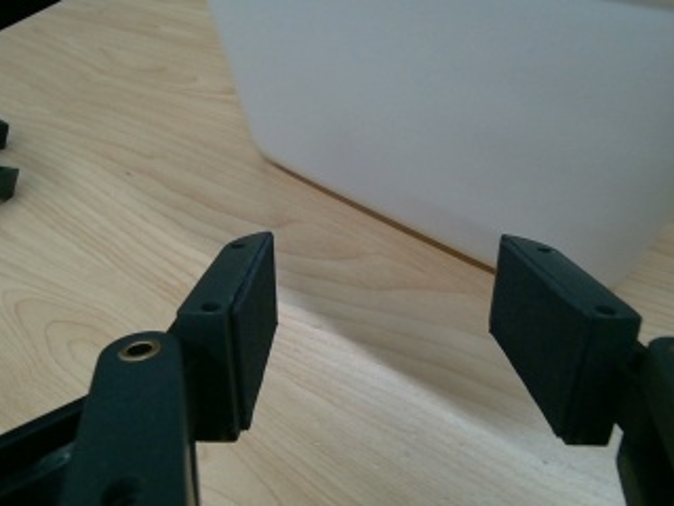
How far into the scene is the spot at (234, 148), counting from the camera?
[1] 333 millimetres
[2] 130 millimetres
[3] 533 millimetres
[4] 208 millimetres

[1] 333 millimetres

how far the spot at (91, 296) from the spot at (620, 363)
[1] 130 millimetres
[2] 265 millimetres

[2] 265 millimetres

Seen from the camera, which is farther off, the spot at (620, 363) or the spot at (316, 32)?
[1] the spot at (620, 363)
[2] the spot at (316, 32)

[2] the spot at (316, 32)

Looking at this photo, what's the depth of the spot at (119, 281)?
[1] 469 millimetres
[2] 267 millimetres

[2] 267 millimetres

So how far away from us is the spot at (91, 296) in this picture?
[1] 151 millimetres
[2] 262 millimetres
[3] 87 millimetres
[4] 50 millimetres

[2] 262 millimetres

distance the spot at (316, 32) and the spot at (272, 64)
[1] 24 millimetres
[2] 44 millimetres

[2] 44 millimetres

